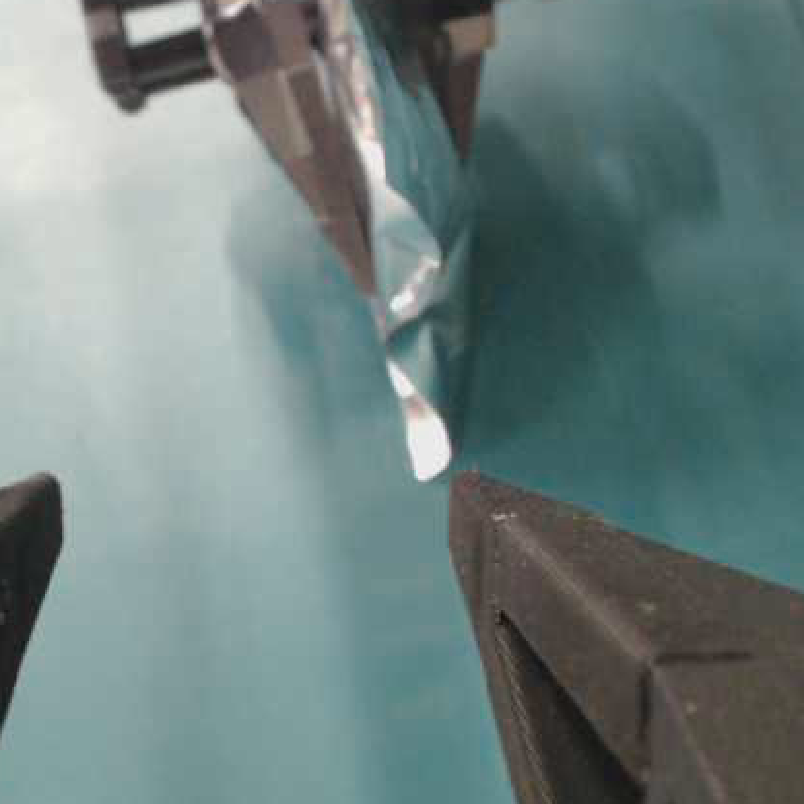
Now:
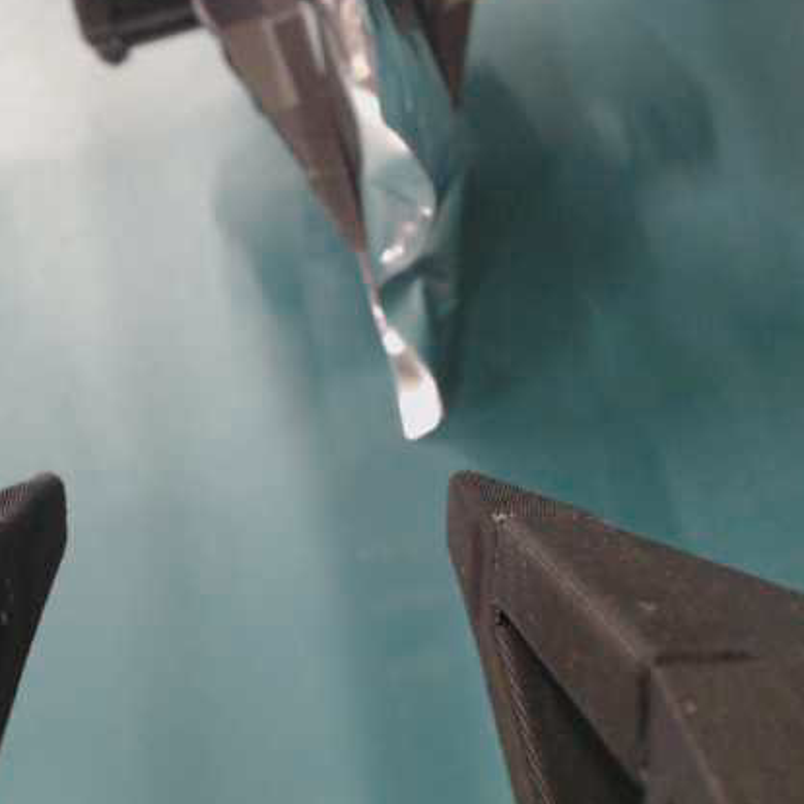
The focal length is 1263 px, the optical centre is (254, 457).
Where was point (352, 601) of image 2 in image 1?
[361, 636]
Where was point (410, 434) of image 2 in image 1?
[421, 475]
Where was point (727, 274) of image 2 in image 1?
[730, 320]
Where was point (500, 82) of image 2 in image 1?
[508, 130]
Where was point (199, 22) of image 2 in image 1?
[214, 72]
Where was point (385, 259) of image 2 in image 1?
[395, 306]
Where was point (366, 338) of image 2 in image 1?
[377, 383]
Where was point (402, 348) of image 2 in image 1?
[412, 392]
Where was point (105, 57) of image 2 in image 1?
[122, 105]
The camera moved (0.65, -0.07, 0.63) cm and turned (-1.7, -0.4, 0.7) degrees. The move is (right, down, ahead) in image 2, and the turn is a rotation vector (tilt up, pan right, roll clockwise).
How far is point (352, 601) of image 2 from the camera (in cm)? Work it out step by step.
In image 1: (361, 636)
Lens distortion: small
With the camera's turn undone = (361, 636) rotated by (1.7, 0.4, -0.7) degrees = (371, 597)
Parallax in x = 371 - 352 = 19 px
Pixels from centre = 371 - 254 = 117 px
Depth = (focal length * move right - pixels from centre * move ahead) / parallax = (1263 * 0.65 - 117 * 0.63) / 19 = (820.95 - 73.71) / 19 = 747.24 / 19 = 39.3 cm
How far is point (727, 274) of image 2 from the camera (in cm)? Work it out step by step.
In image 1: (730, 320)
Lens distortion: small
With the camera's turn undone = (730, 320) rotated by (1.7, 0.4, -0.7) degrees = (740, 276)
Parallax in x = 740 - 727 = 13 px
Pixels from centre = 740 - 254 = 486 px
Depth = (focal length * move right - pixels from centre * move ahead) / parallax = (1263 * 0.65 - 486 * 0.63) / 13 = (820.95 - 306.18) / 13 = 514.77 / 13 = 39.6 cm
